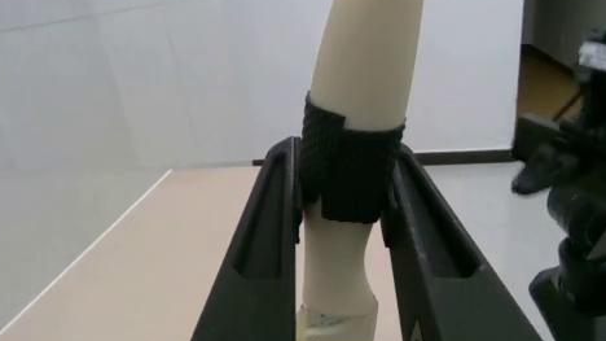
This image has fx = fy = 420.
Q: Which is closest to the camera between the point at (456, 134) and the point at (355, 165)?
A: The point at (355, 165)
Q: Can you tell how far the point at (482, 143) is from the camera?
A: 7.8ft
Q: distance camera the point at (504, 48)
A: 7.1ft
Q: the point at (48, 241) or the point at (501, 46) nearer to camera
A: The point at (48, 241)
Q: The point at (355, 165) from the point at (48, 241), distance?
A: 2.6ft
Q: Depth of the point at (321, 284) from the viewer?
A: 0.4ft
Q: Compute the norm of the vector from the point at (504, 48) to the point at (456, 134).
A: 1.6ft
